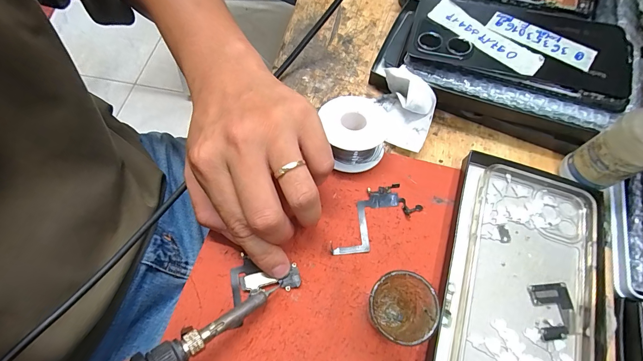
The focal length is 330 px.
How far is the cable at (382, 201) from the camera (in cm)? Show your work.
Opposite edges: (331, 253), (403, 197)
Physical size ≈ 6.6 cm
Apparent size = √((403 − 331)² + (253 − 197)²) = 91 px
Distance = focal length × physical size ÷ apparent size = 330 × 6.6 ÷ 91 = 23.9 cm
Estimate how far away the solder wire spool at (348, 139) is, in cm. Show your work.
Opposite edges: (353, 95), (353, 173)
Physical size ≈ 6.0 cm
Apparent size = 173 − 95 = 78 px
Distance = focal length × physical size ÷ apparent size = 330 × 6.0 ÷ 78 = 25.4 cm
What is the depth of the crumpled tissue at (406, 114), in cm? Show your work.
Opposite edges: (404, 65), (404, 149)
Physical size ≈ 6.7 cm
Apparent size = 149 − 65 = 84 px
Distance = focal length × physical size ÷ apparent size = 330 × 6.7 ÷ 84 = 26.3 cm
